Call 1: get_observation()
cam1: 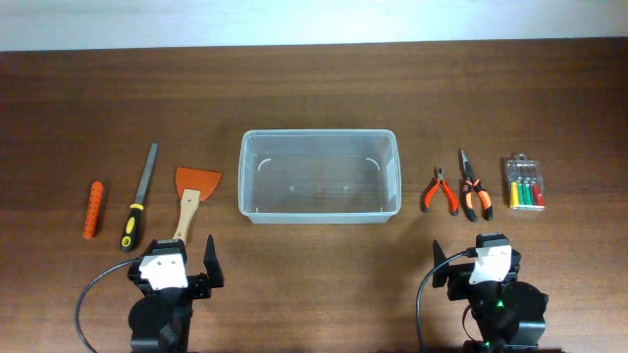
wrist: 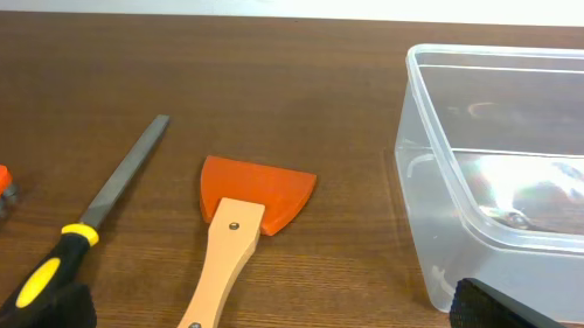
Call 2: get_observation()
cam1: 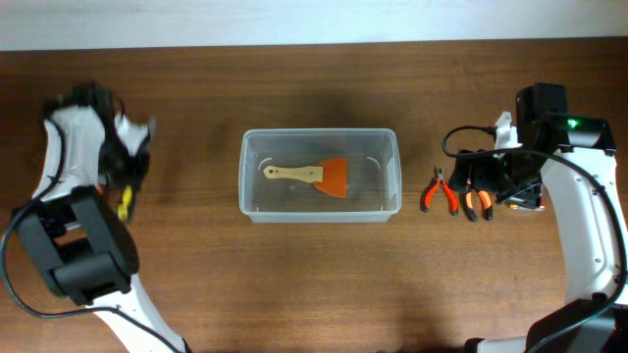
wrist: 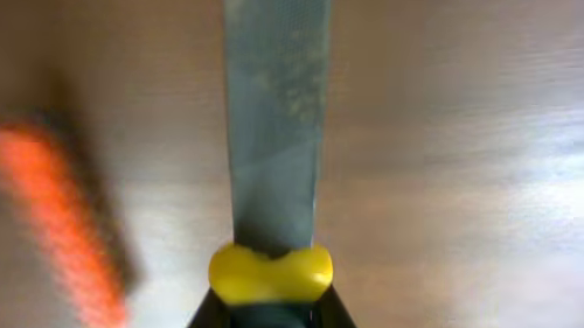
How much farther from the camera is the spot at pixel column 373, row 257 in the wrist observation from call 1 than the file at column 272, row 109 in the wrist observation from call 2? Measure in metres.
0.206 m
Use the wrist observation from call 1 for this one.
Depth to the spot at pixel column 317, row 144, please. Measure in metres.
0.360 m
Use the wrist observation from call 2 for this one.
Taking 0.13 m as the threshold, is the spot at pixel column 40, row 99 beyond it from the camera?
yes
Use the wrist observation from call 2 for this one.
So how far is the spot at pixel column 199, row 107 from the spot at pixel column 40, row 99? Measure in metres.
0.073 m
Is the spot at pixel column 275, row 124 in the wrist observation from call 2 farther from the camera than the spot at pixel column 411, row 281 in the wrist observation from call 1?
no
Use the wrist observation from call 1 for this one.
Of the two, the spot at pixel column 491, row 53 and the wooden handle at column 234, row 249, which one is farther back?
the spot at pixel column 491, row 53
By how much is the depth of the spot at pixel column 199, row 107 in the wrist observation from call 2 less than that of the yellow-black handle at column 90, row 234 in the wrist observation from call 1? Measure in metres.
0.093 m
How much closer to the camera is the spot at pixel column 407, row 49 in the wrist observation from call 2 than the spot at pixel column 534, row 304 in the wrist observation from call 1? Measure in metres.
0.069 m
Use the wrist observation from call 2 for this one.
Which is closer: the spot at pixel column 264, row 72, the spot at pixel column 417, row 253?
the spot at pixel column 264, row 72
